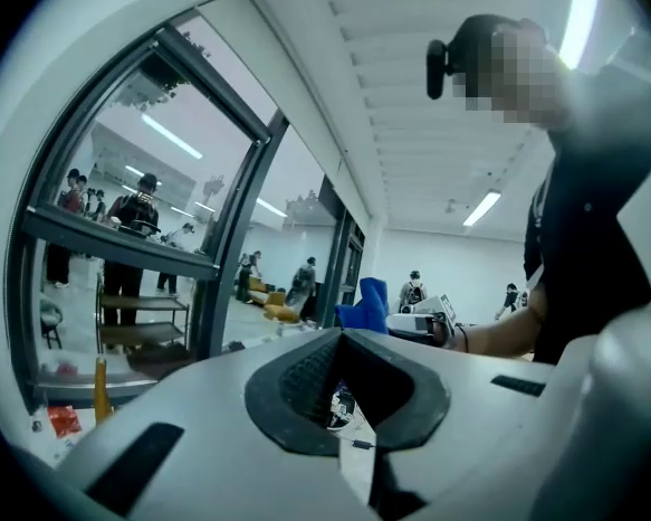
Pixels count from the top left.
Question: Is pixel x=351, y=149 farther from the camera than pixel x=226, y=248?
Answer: yes

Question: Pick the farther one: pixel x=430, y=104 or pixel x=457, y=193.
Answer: pixel x=457, y=193

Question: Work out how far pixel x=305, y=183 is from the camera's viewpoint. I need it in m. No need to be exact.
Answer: 1.4 m

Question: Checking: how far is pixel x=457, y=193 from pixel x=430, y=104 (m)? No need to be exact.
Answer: 1.7 m

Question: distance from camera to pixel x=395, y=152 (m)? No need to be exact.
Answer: 1.9 m

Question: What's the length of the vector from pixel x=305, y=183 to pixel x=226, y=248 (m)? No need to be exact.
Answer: 0.9 m

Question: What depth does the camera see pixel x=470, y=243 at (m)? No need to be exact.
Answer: 3.1 m

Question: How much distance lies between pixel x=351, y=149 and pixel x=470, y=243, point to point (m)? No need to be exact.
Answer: 3.5 m

